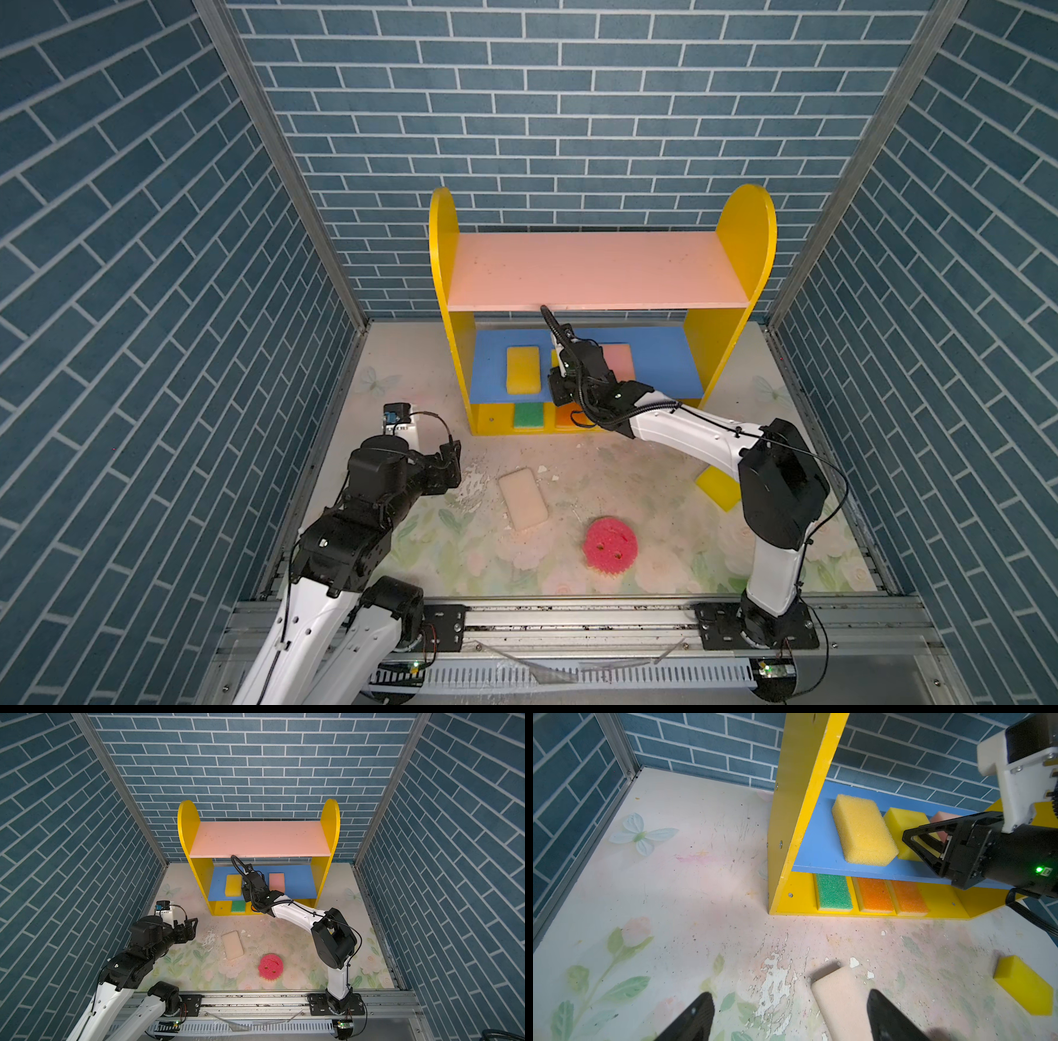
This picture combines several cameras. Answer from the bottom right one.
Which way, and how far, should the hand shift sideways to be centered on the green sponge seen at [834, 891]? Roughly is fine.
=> 96 millimetres to the right
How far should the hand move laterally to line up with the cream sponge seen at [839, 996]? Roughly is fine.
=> 90 millimetres to the right
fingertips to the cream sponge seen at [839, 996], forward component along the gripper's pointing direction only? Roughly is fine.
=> about 143 millimetres
